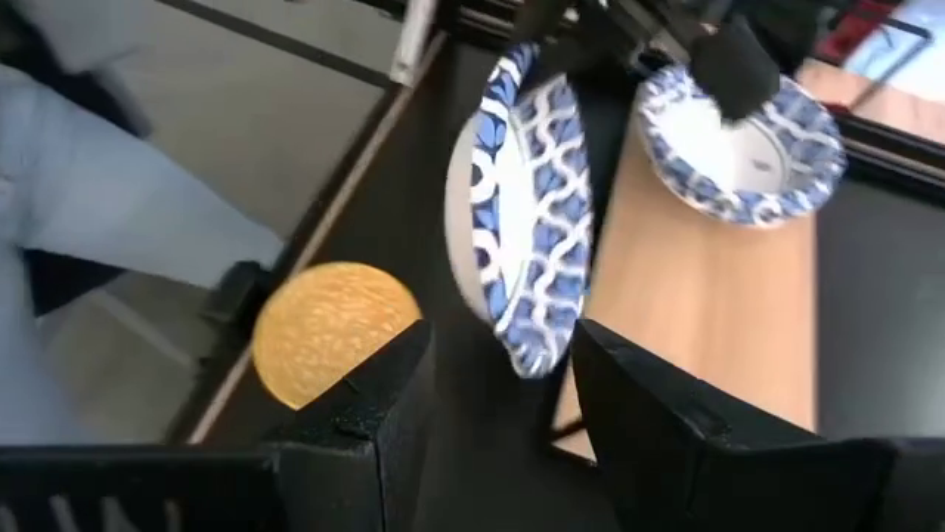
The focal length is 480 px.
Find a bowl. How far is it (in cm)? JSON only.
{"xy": [756, 169], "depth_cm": 47.4}
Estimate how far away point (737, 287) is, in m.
0.438
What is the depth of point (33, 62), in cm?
64.2
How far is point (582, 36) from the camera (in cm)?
23.8
